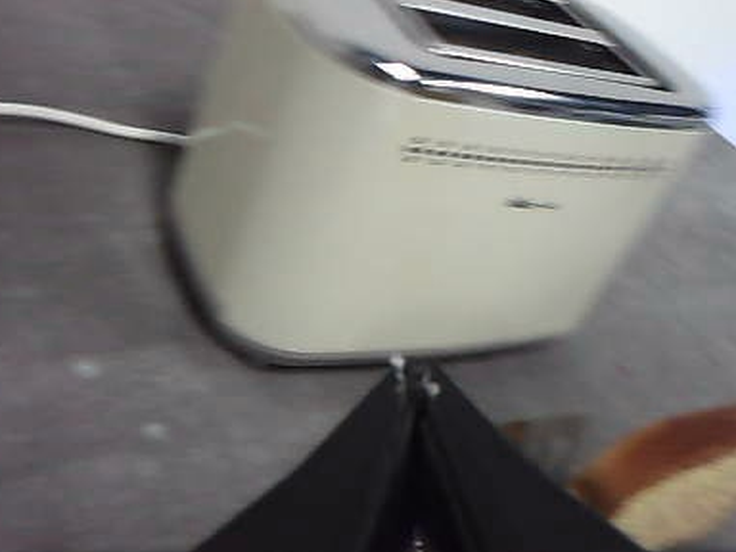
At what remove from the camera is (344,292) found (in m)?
0.405

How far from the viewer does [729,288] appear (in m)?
0.705

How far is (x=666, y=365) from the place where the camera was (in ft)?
1.909

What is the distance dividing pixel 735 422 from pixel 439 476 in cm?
22.8

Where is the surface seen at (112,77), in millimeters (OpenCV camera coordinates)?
(-178, -139, 610)

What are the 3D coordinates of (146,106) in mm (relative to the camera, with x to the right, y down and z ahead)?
(-151, -116, 598)

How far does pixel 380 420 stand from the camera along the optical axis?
110 mm

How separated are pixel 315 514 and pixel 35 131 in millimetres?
494

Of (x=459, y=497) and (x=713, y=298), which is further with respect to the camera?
(x=713, y=298)

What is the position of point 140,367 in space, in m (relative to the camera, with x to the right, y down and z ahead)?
(-0.105, 0.042, 0.417)

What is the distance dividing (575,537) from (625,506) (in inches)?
8.28

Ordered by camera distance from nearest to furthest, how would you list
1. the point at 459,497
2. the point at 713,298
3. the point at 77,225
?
the point at 459,497, the point at 77,225, the point at 713,298

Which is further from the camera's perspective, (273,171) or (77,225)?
(77,225)

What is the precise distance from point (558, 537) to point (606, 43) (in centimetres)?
43.1

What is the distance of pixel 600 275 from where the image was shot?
49.5 cm

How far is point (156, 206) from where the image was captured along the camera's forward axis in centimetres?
51.6

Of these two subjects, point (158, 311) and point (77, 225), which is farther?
point (77, 225)

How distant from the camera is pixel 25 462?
35.9 cm

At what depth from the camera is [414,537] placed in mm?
124

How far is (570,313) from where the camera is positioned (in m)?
0.508

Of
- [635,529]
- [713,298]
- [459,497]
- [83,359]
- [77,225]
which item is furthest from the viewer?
[713,298]

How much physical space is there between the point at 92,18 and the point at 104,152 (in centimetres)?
18.4

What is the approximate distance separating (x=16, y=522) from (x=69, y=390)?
6.8cm
